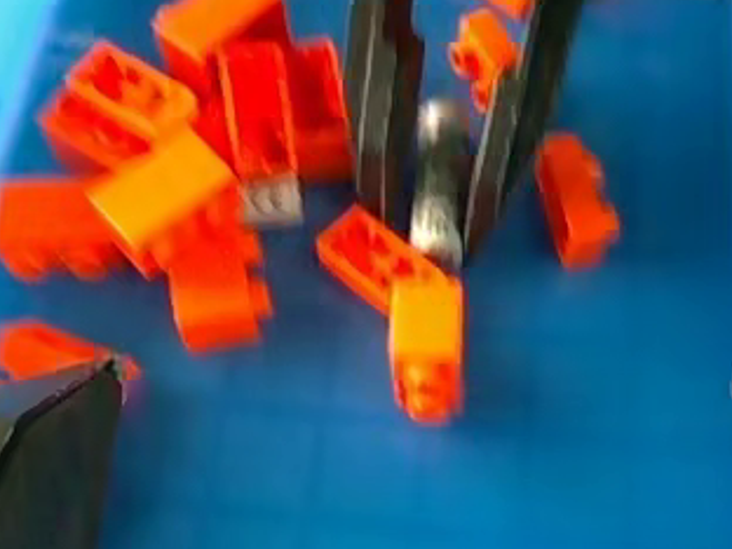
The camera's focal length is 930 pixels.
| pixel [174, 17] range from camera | 23.5 cm. |
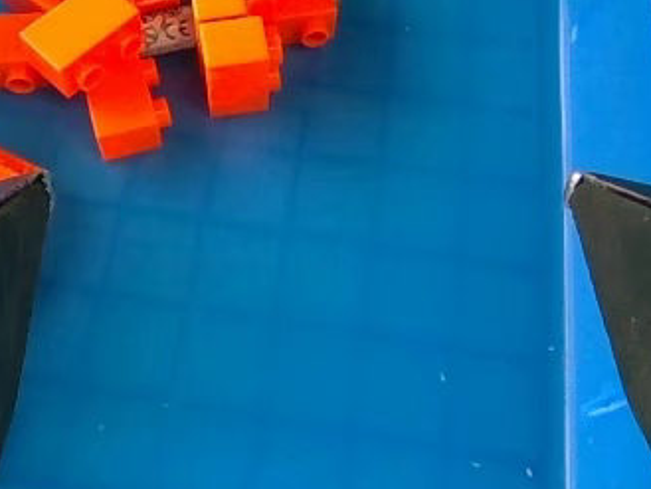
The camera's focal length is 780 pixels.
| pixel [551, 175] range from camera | 23.3 cm. |
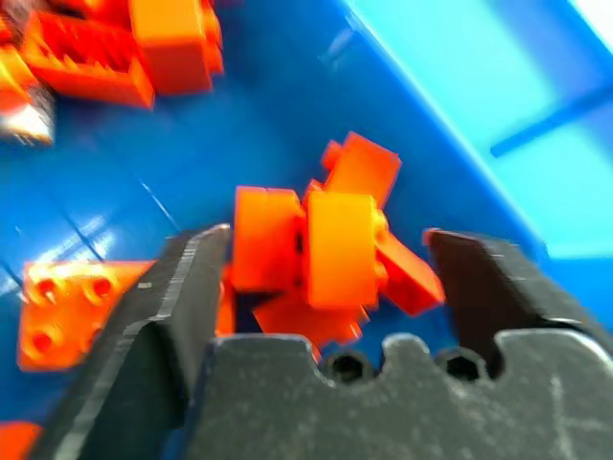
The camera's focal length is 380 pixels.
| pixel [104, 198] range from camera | 13.4 cm. |
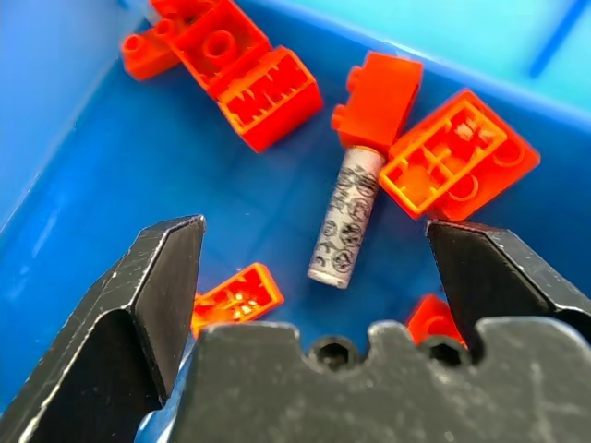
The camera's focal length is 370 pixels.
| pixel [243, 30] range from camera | 14.2 cm. |
